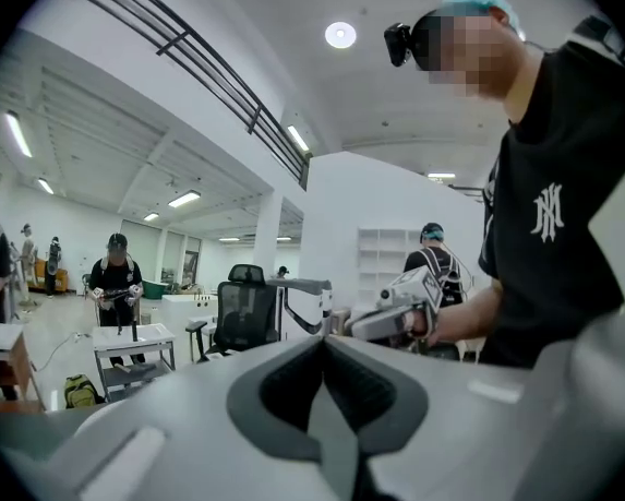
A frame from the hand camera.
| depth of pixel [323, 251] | 276.3 centimetres |
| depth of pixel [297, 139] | 464.3 centimetres |
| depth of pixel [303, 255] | 293.6 centimetres |
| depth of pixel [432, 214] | 214.1 centimetres |
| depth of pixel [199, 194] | 232.0 centimetres |
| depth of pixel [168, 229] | 471.7 centimetres |
